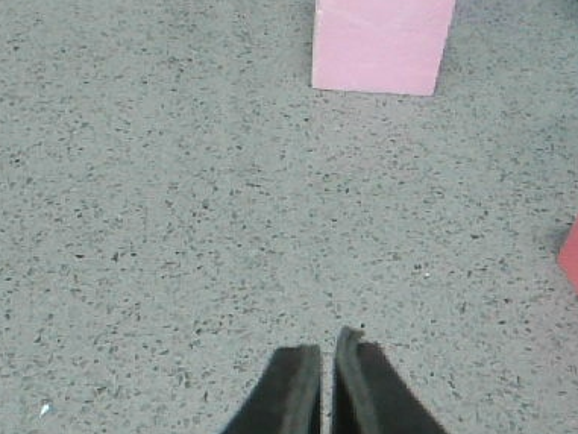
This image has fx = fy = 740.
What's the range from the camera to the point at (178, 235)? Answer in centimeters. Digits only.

31.2

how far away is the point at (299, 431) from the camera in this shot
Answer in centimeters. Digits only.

9.0

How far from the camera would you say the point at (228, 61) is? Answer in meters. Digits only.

0.389

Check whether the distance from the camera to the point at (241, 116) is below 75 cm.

yes

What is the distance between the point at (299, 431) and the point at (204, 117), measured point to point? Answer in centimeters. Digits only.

28.4

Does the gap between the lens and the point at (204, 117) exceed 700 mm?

no

